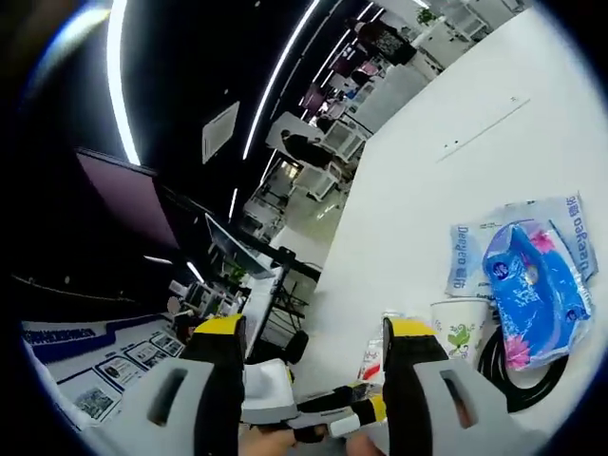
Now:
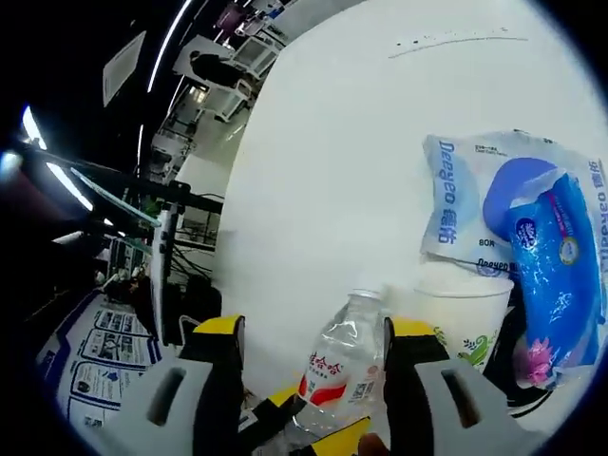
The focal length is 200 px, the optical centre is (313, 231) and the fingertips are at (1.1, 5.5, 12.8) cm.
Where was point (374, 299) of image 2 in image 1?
[397, 316]
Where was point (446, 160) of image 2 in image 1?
[461, 238]
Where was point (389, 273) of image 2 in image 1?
[422, 309]
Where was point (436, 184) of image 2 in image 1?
[453, 254]
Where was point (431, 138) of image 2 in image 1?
[454, 226]
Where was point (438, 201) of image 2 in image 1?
[454, 264]
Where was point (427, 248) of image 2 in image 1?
[447, 292]
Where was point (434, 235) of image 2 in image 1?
[451, 284]
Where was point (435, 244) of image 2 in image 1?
[451, 289]
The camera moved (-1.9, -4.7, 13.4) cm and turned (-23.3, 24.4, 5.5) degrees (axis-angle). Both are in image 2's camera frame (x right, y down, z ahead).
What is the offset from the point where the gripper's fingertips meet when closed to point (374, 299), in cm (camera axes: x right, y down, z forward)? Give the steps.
Same point in image 1: (397, 316)
Lens distortion: too large to triangulate
Depth by eye ≈ 13.9 cm
Right of the camera ≈ 4.6 cm
Down from the camera ≈ 5.1 cm
Offset = (right, down, depth) − fingertips = (4.6, 5.1, 13.9) − (1.1, 5.5, 12.8) = (3.5, -0.4, 1.1) cm
Between the fingers? maybe
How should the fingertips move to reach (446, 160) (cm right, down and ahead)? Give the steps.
Same point in image 1: (461, 238)
Lens distortion: too large to triangulate
Depth by eye ≈ 13.4 cm
Right of the camera ≈ 11.2 cm
Down from the camera ≈ -6.0 cm
Offset = (right, down, depth) − fingertips = (11.2, -6.0, 13.4) − (1.1, 5.5, 12.8) = (10.1, -11.5, 0.6) cm
Between the fingers? no
